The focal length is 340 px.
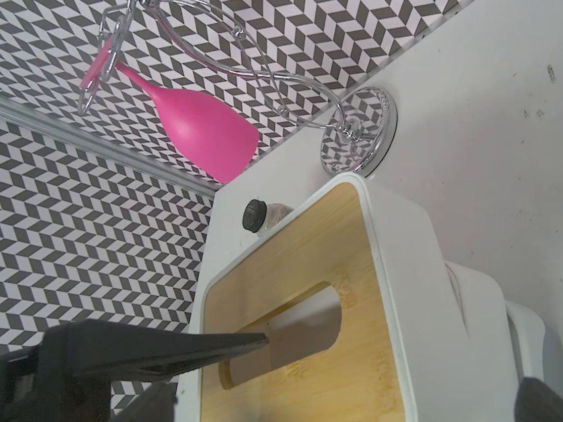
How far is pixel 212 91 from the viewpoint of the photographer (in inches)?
26.00

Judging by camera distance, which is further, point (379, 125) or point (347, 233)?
point (379, 125)

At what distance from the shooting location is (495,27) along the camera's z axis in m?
0.367

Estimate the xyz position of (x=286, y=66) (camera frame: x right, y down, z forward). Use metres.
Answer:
(0.013, -0.231, 0.581)

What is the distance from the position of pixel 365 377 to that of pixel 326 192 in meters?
0.088

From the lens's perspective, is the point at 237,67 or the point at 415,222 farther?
the point at 237,67

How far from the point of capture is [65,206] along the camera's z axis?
2.569 ft

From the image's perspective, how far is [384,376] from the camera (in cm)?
13.4

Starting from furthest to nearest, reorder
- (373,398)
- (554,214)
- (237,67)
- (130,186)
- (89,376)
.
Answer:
(130,186), (237,67), (554,214), (89,376), (373,398)

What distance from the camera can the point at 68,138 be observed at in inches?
31.37

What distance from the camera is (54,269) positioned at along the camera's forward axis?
746mm

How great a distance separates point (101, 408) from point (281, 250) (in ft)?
0.364

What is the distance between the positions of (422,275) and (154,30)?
0.568m

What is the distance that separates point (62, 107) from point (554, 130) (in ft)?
2.786

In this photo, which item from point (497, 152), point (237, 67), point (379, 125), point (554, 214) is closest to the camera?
point (554, 214)

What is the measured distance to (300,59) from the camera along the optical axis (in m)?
0.562

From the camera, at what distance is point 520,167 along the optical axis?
29.9cm

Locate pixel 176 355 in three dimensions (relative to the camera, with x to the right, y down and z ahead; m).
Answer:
(-0.047, 0.062, 0.163)

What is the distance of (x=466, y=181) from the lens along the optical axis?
0.340 metres

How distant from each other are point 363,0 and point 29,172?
0.725m

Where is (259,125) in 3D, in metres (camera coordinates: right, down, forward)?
(-0.040, -0.169, 0.728)

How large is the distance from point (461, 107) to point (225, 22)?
0.364 metres
